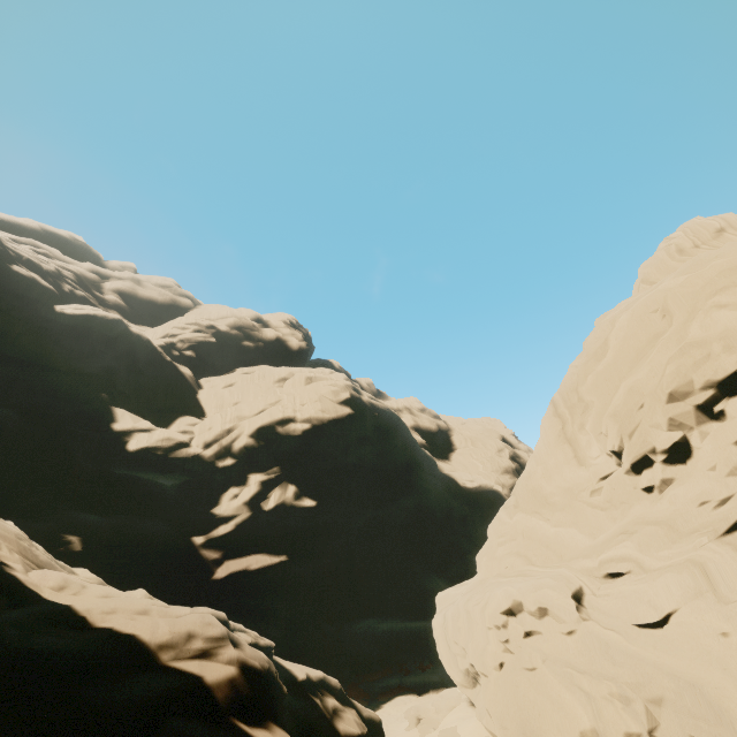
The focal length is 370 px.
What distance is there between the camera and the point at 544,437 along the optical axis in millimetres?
23844

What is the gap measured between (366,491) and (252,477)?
15583 millimetres

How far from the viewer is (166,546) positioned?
3328cm

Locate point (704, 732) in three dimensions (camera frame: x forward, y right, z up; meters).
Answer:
(11.36, 10.35, -11.24)

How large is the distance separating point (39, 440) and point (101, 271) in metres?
51.5

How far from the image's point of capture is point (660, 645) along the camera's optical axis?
1340 cm

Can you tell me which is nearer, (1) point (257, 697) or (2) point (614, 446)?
(1) point (257, 697)

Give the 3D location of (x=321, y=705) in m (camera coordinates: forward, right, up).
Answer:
(10.72, -1.36, -9.80)

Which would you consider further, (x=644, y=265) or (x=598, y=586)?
(x=644, y=265)

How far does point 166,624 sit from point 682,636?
1703 cm

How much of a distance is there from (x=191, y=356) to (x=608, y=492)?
56.9 m

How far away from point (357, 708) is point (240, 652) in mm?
7453

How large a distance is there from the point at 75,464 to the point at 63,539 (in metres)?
11.1

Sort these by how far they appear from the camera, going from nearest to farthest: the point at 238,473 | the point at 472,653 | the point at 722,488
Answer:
1. the point at 722,488
2. the point at 472,653
3. the point at 238,473

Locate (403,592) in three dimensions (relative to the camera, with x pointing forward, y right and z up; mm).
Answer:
(42906, 4090, -26079)

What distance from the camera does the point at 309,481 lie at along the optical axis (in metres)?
43.9

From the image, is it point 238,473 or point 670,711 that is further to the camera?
point 238,473

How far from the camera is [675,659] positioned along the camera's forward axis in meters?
12.8

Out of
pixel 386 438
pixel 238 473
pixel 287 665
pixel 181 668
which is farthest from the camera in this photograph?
pixel 386 438

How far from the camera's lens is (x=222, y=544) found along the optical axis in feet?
121

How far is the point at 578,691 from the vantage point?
13.6m

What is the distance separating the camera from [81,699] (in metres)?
5.66

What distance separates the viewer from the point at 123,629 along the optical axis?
7215 millimetres
